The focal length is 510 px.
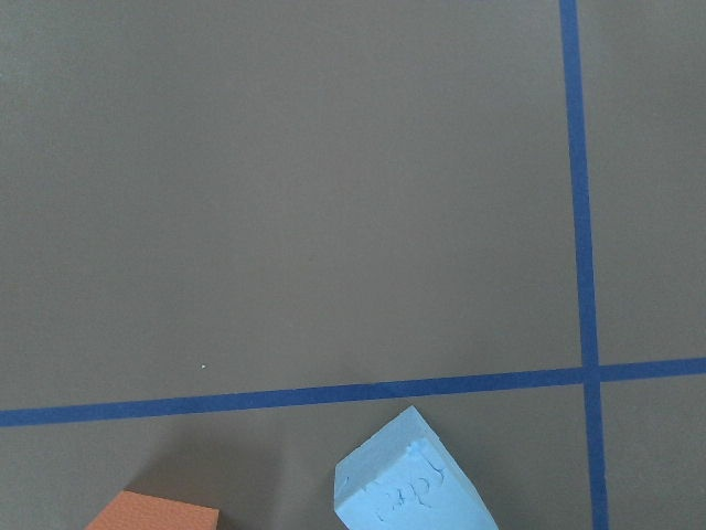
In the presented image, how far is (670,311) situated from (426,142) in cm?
17.9

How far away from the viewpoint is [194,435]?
1.006 feet

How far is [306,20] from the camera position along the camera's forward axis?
0.300m

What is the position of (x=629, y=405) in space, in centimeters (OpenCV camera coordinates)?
(16.7, 8.4, 31.0)

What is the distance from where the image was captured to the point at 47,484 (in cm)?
30.6

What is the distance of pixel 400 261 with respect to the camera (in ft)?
1.001

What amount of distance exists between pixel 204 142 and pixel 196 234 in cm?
5.4

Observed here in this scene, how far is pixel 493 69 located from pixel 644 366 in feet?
0.656

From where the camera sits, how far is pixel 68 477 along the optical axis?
1.004ft

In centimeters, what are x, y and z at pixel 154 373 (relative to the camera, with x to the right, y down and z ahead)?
(-11.8, 6.3, 30.5)

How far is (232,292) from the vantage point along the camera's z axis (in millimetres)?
304

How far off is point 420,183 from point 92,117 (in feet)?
0.646

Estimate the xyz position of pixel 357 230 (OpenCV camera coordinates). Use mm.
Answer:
(3, -22, 304)

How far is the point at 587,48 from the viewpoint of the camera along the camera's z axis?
11.90 inches

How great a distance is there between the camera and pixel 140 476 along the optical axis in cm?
30.7

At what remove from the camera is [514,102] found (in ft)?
0.993

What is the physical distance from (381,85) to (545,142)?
0.103 metres

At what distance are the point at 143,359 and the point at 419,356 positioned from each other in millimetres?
164
